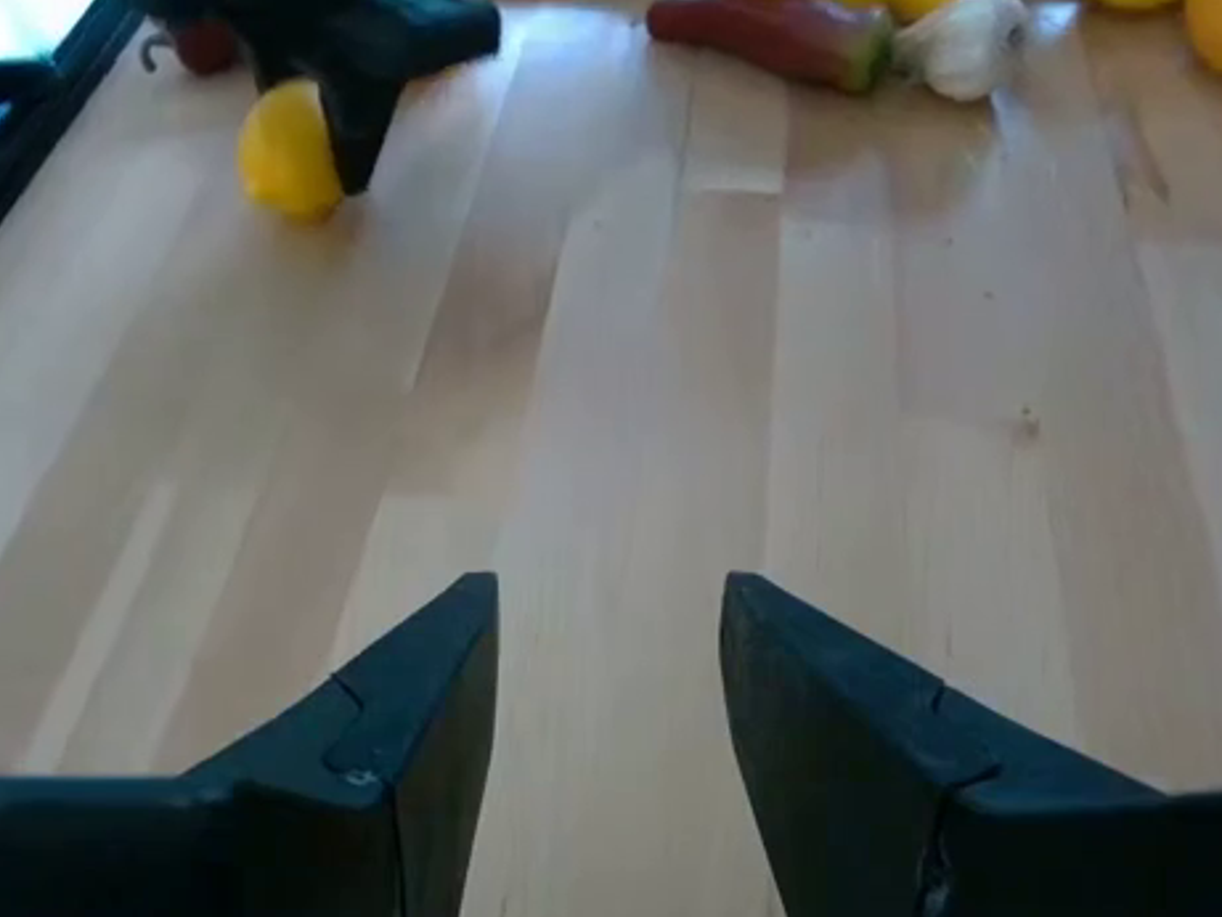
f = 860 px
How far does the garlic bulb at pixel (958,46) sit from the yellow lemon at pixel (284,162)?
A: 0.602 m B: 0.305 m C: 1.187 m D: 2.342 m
B: 0.305 m
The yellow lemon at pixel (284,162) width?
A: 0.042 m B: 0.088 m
A: 0.042 m
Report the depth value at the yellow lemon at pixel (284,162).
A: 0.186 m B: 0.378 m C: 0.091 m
B: 0.378 m
